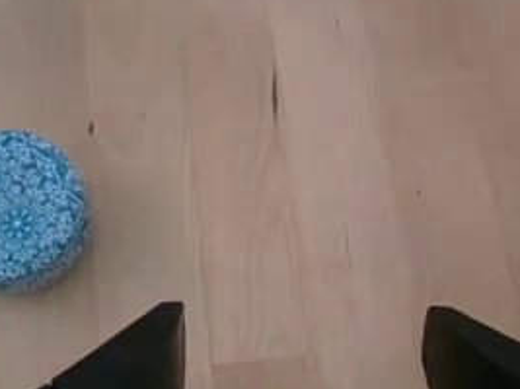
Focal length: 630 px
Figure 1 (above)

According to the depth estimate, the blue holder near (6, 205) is 23.9cm from the camera.
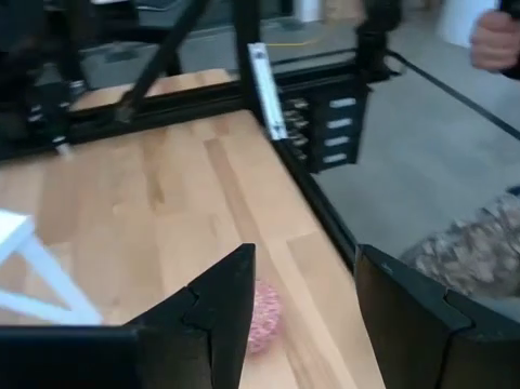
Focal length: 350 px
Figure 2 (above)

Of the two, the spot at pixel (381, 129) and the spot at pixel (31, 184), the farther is the spot at pixel (381, 129).
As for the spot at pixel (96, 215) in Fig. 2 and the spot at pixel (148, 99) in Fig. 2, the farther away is the spot at pixel (148, 99) in Fig. 2.
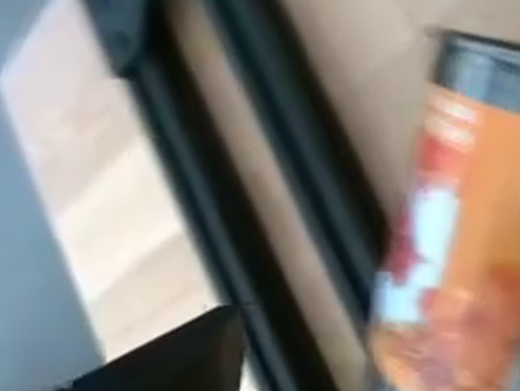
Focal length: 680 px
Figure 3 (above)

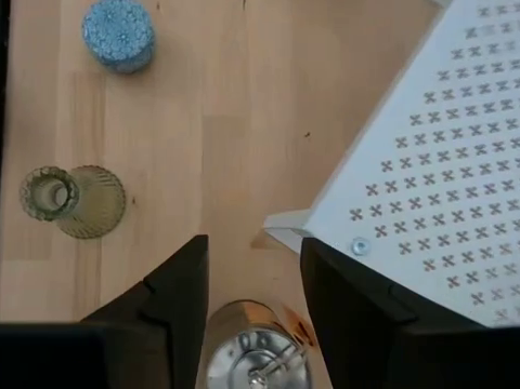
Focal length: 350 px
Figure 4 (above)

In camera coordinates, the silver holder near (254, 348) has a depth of 24.3cm.
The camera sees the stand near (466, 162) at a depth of 20.6cm.
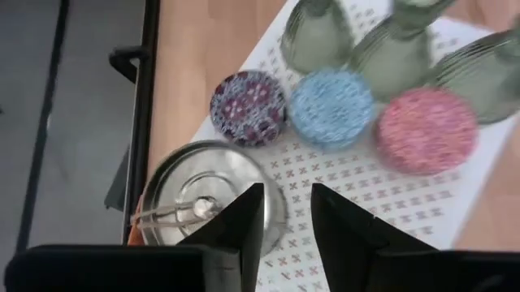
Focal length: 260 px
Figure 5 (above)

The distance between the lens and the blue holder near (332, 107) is 19.7cm.
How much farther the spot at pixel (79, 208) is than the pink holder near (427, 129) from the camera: 123.2cm.
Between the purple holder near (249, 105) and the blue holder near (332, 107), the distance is 6.4cm.
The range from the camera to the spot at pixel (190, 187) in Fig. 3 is 28.1cm.
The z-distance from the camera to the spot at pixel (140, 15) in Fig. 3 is 28.5cm.
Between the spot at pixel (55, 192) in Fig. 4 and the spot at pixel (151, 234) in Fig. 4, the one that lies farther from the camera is the spot at pixel (151, 234) in Fig. 4.
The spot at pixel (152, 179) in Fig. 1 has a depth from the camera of 29.0cm.
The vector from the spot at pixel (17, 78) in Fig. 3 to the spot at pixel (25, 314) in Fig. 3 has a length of 208.5cm.
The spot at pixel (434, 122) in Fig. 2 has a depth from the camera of 204.8cm.
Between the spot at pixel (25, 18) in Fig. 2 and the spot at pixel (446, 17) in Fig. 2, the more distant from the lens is the spot at pixel (446, 17) in Fig. 2.
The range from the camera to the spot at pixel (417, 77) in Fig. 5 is 22.0cm.
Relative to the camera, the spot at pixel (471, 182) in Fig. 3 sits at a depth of 12.6cm.
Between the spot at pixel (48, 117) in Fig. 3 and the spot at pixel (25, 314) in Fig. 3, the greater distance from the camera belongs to the spot at pixel (25, 314) in Fig. 3.
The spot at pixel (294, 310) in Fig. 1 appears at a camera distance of 27.7cm.
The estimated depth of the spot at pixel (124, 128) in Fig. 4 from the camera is 32.8cm.
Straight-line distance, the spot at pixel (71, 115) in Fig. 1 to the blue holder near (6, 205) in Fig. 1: 7.1cm.
